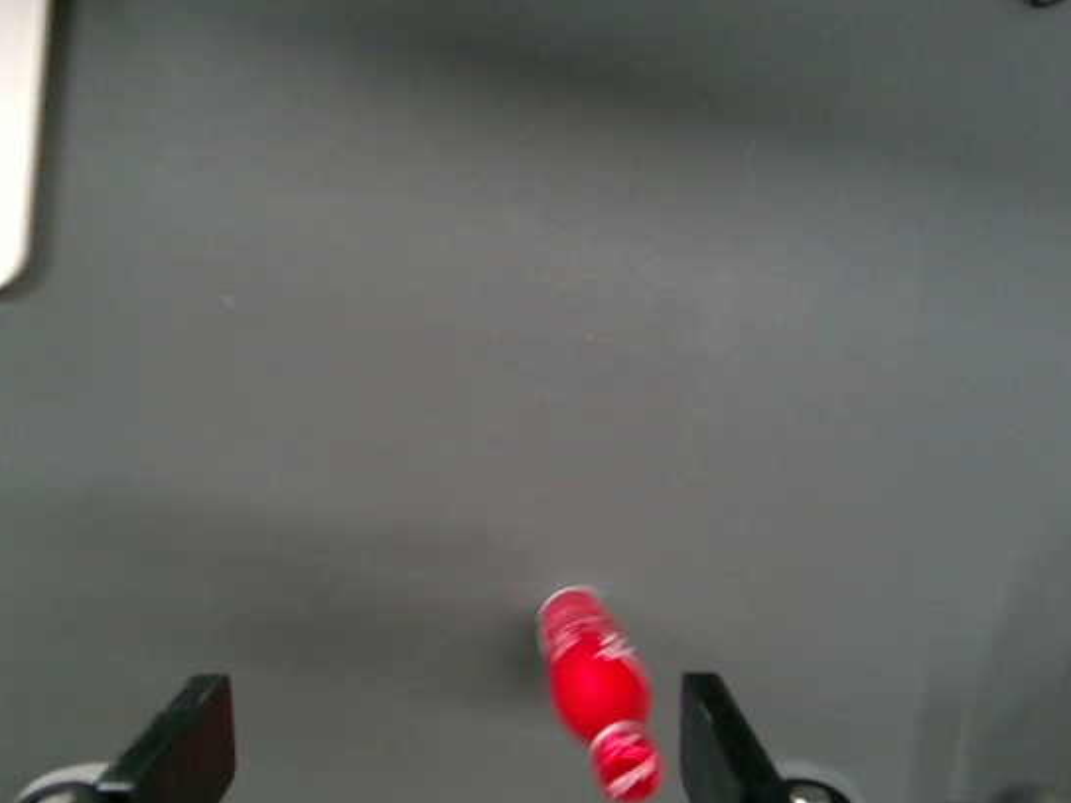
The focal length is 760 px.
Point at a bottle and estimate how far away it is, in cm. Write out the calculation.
Location: (598, 679)
Edge pixels: (559, 715), (646, 672)
Size in pixels = √((646 − 559)² + (715 − 672)²) = 97 px
Actual size ≈ 5.0 cm
Depth = focal length × actual size ÷ size in pixels = 760 × 5.0 ÷ 97 = 39.2 cm
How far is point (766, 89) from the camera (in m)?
0.485
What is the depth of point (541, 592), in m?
0.508
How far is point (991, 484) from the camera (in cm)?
51.9
